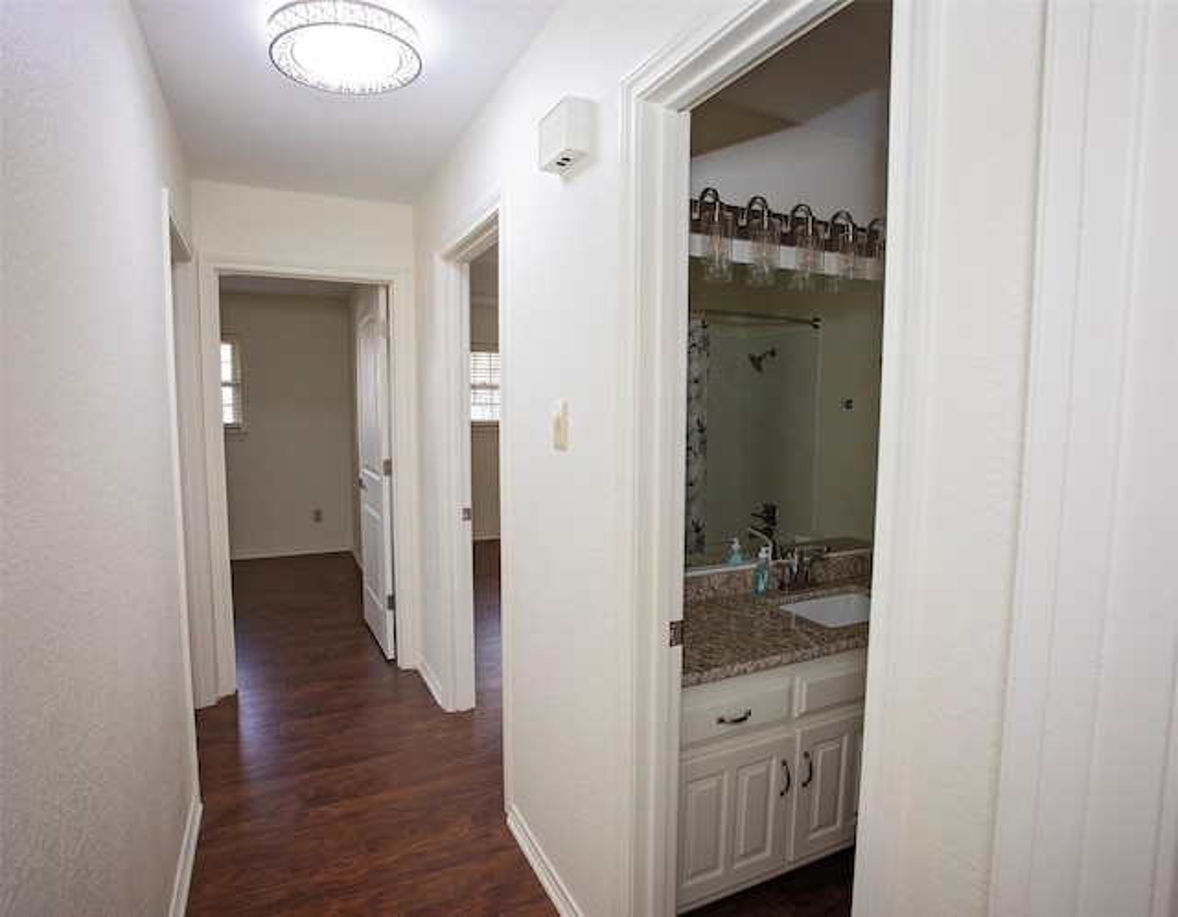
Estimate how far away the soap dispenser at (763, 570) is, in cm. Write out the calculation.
Edge pixels: (765, 546), (760, 595)
Real size ≈ 16.7 cm
Size in pixels = √((765 - 760)² + (595 - 546)²) = 49 px
Focal length ≈ 690 px
Distance = focal length · real size / size in pixels = 690 · 16.7 / 49 = 235.2 cm
